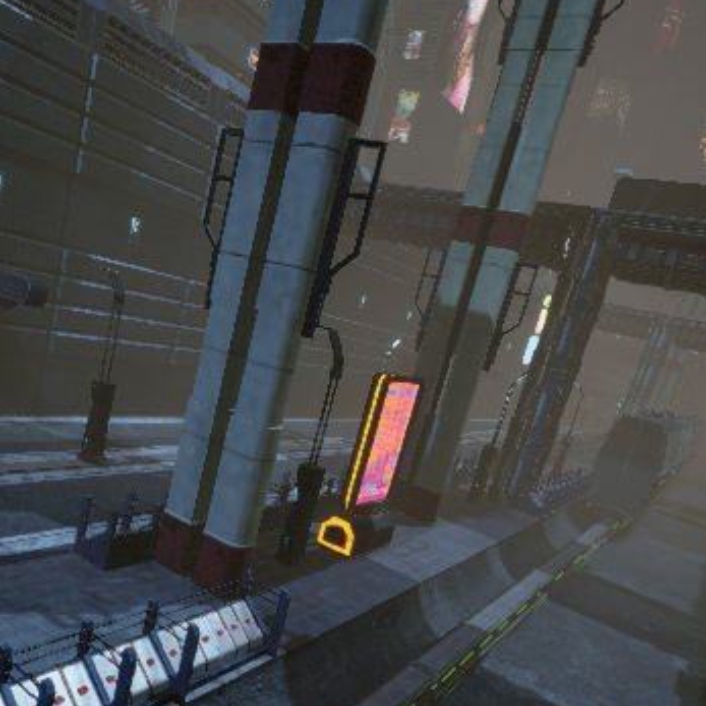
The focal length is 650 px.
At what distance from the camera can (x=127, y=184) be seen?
23.6 meters

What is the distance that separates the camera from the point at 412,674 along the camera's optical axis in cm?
1209

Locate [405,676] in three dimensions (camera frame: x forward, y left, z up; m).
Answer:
(11.94, -1.02, -6.30)

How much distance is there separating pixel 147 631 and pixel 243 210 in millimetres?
7710

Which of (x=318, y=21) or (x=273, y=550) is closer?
(x=318, y=21)

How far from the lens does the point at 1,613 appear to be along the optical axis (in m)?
9.62

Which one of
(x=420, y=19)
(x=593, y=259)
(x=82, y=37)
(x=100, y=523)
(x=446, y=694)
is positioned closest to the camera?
(x=446, y=694)

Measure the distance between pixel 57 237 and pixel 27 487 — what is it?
974cm

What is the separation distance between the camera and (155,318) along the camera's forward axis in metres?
26.1

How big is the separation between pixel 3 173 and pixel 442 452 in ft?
52.5

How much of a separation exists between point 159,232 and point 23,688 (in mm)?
20980

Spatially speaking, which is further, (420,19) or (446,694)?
(420,19)

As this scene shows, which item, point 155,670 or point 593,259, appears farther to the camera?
point 593,259

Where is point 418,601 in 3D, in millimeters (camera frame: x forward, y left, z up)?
(15873, -1620, -6311)

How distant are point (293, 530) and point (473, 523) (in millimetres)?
10683

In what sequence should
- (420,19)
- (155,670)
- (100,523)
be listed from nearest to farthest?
(155,670) < (100,523) < (420,19)

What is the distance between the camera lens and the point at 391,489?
1839 centimetres

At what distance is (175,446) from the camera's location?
2328cm

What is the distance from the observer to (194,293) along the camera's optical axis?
27.5 meters

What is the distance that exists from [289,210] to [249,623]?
7321mm

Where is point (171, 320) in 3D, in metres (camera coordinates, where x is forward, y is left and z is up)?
(26.79, 7.54, 1.21)

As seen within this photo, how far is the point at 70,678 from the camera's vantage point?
757 centimetres

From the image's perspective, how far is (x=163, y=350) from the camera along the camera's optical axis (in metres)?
26.7
